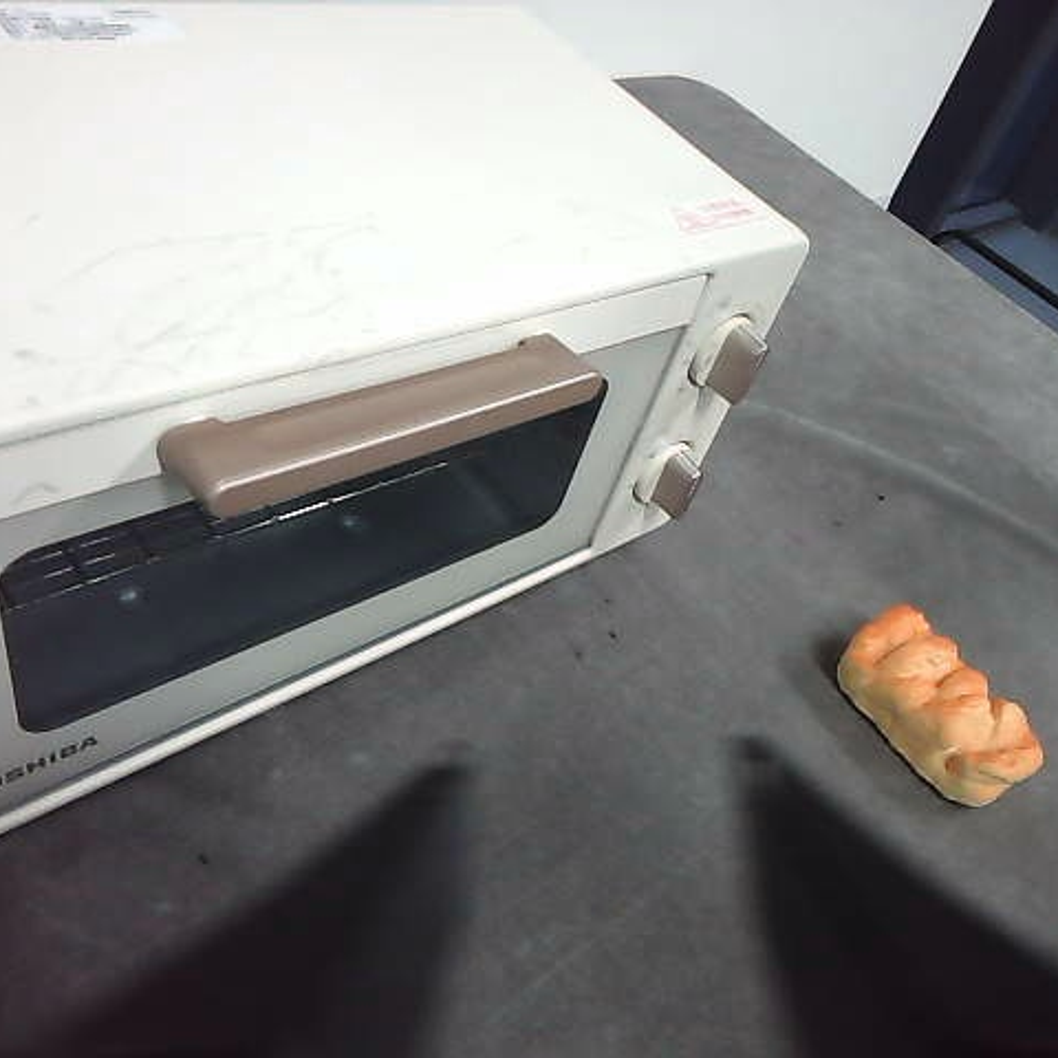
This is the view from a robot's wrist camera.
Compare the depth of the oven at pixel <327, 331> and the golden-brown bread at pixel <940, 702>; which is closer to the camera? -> The oven is the nearer one.
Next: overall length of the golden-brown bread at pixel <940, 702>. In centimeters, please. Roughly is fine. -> Roughly 11 cm at its longest.
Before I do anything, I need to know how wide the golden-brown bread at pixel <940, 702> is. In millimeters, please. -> Around 60 mm across.
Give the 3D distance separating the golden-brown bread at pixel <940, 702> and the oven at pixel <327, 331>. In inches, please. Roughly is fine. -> Roughly 14 in.
